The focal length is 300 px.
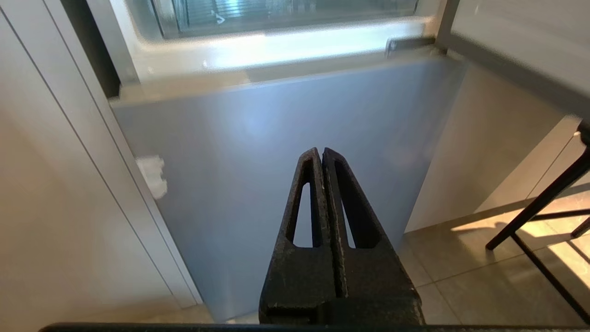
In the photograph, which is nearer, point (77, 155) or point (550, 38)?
point (550, 38)

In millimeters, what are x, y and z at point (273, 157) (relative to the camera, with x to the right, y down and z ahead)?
(-40, -15, 536)

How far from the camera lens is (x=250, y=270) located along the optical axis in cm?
76.6

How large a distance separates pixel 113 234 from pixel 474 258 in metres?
1.181

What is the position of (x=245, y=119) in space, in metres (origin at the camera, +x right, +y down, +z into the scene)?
(-0.079, -0.073, 0.468)

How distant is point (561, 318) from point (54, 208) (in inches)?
56.60

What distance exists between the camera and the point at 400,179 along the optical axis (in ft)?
2.263

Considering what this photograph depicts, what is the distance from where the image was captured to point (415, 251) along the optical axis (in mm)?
1110

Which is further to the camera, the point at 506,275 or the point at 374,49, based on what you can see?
the point at 506,275

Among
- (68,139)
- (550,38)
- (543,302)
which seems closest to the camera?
(550,38)

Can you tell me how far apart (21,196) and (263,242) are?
0.473 meters

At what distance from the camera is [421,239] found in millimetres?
1144

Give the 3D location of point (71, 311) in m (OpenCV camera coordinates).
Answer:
(-0.605, 0.393, 0.793)

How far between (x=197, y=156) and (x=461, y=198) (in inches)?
35.42

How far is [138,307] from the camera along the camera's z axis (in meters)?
0.872

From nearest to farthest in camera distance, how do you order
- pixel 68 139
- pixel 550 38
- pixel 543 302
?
pixel 550 38 < pixel 68 139 < pixel 543 302

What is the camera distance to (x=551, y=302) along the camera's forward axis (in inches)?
38.77

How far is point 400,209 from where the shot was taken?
776 mm

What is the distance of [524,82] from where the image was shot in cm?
37.8

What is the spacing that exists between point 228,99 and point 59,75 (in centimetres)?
25.0

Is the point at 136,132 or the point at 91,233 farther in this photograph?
the point at 91,233

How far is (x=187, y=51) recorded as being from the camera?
0.441 metres

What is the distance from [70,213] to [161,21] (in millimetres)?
432
